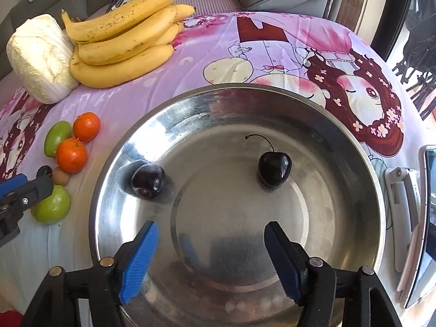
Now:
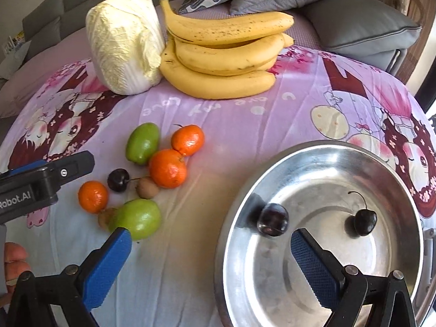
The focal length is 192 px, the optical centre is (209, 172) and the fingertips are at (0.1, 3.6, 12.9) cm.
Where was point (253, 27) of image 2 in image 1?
[136, 8]
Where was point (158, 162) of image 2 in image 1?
[59, 151]
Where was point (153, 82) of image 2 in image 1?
[72, 85]
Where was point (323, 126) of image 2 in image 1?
[216, 76]
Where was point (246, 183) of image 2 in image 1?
[116, 149]
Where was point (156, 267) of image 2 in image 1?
[69, 244]
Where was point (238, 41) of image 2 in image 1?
[127, 26]
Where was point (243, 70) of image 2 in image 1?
[134, 50]
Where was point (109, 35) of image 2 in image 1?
[22, 59]
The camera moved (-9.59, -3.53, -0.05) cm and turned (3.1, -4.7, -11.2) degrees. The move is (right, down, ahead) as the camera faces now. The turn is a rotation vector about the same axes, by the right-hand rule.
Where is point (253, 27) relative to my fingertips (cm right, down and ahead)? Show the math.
Same point in image 1: (136, 8)
Lens distortion: too large to triangulate
Depth ~ 19.0 cm
Right of the camera ~ 5.6 cm
Down from the camera ~ -18.7 cm
From the fingertips = (right, down, depth) - fingertips = (5.6, -18.7, 19.0) - (0.1, 3.6, 12.9) = (5.5, -22.3, 6.1) cm
Between the fingers? no
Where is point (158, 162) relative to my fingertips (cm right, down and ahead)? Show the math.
Same point in image 1: (59, 151)
Lens distortion: too large to triangulate
Depth ~ 18.1 cm
Right of the camera = (x - centre x) * depth / focal length = (158 - 209) * 18.1 / 192 = -4.8 cm
Down from the camera = (y - centre y) * depth / focal length = (162 - 172) * 18.1 / 192 = -0.9 cm
From the fingertips = (right, down, depth) - fingertips = (-4.8, -0.9, 18.1) - (0.1, 3.6, 12.9) = (-4.9, -4.5, 5.2) cm
Between the fingers? no
